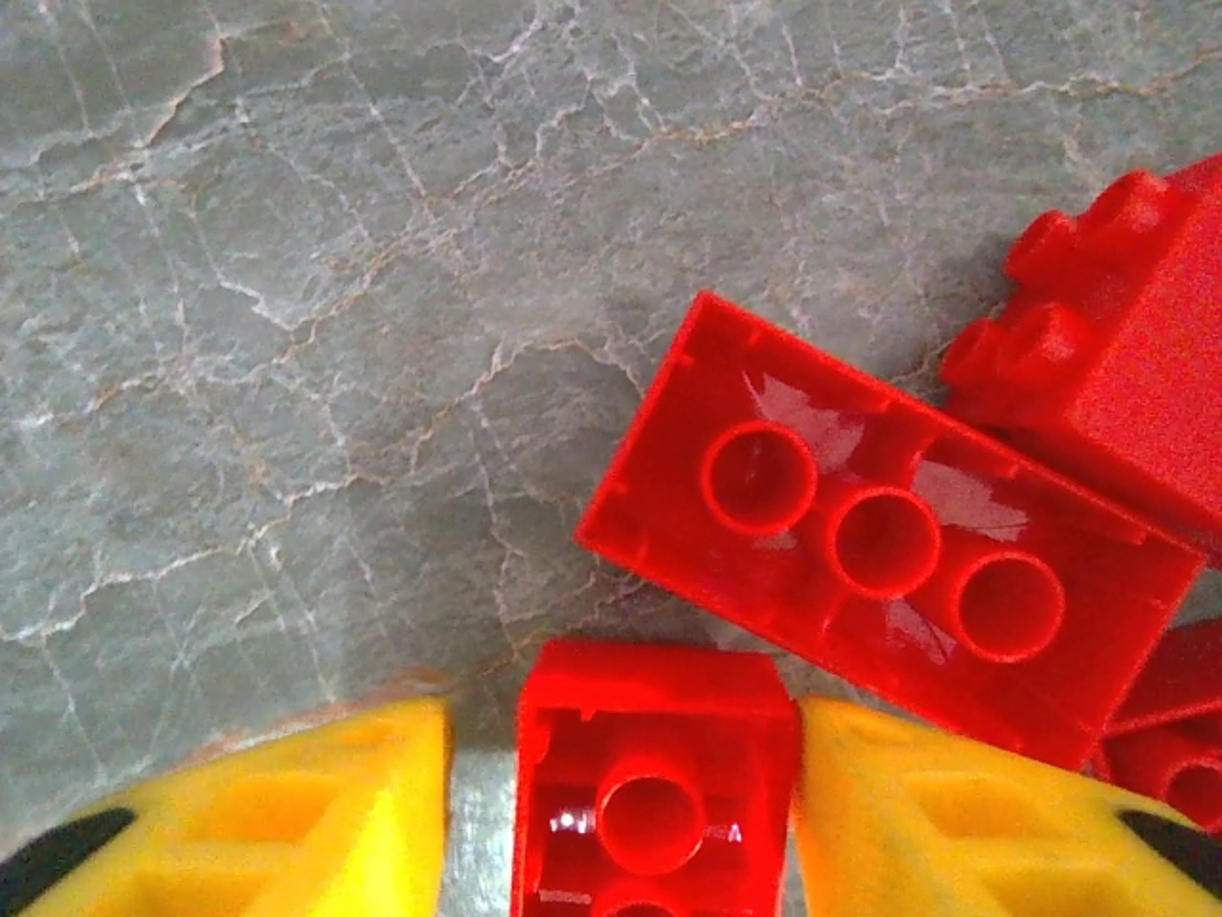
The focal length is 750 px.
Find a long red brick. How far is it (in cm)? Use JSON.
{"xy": [888, 554], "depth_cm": 8.7}
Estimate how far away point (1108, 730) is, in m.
0.088
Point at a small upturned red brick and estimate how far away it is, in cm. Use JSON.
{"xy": [655, 772], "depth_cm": 8.2}
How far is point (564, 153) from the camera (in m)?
0.104
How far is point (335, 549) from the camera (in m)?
0.109
